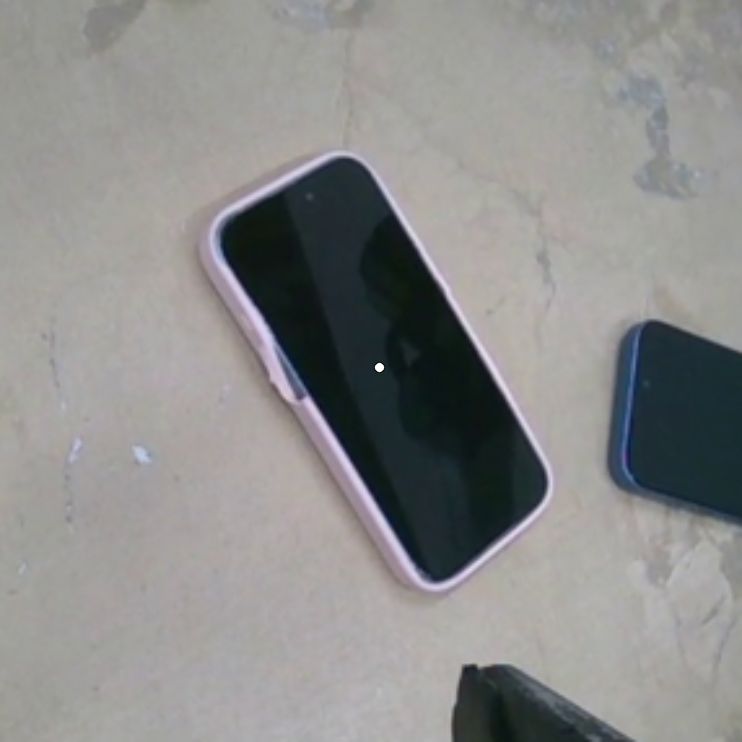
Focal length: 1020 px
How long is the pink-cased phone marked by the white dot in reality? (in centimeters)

15.4

